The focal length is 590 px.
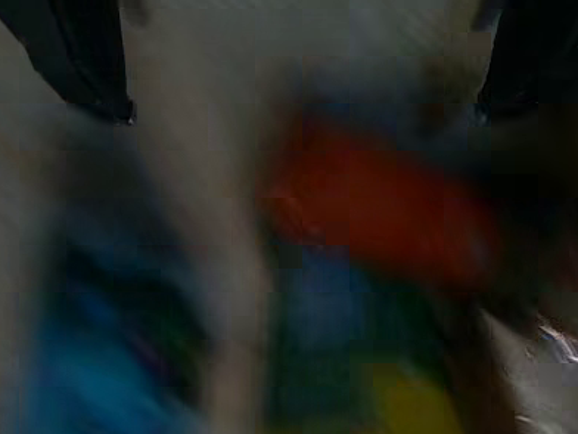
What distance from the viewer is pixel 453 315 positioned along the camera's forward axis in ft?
0.491

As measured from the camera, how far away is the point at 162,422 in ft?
0.545

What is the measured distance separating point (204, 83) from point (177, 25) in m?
0.016

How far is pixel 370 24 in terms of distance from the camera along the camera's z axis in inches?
4.86

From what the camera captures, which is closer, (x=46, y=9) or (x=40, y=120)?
(x=46, y=9)

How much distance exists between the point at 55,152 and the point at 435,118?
3.80 inches

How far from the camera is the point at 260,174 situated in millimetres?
156

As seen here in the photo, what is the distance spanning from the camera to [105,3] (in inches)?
4.01

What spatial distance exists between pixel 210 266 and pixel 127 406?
5.0 cm

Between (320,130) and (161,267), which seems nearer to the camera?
(320,130)

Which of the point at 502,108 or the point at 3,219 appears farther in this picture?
the point at 3,219

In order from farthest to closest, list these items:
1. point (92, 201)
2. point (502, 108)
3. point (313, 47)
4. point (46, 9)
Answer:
point (92, 201) → point (313, 47) → point (502, 108) → point (46, 9)

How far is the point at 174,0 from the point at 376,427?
9.8 centimetres

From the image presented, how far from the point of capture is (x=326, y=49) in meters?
0.128

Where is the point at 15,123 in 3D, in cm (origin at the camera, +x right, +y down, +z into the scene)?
(-6.8, -2.3, 13.9)

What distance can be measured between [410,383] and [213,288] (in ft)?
0.275

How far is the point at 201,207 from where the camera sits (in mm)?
165

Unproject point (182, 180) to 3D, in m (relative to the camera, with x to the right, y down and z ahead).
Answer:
(-0.029, -0.010, 0.157)

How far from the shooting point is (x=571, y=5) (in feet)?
0.249

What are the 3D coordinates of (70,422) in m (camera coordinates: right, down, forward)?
(-0.054, 0.051, 0.143)

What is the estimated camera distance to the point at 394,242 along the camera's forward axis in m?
0.135

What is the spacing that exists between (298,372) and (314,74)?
70 millimetres

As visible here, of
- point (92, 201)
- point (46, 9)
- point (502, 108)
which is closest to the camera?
point (46, 9)
